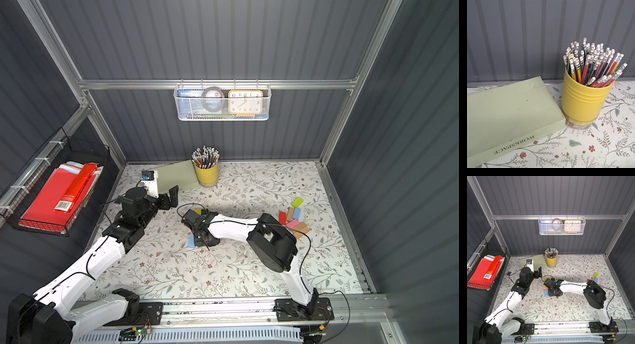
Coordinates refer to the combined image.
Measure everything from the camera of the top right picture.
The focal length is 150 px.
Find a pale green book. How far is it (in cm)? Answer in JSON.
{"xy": [502, 115], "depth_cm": 37.9}
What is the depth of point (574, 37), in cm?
49.0
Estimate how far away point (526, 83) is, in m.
0.464
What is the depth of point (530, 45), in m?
0.483
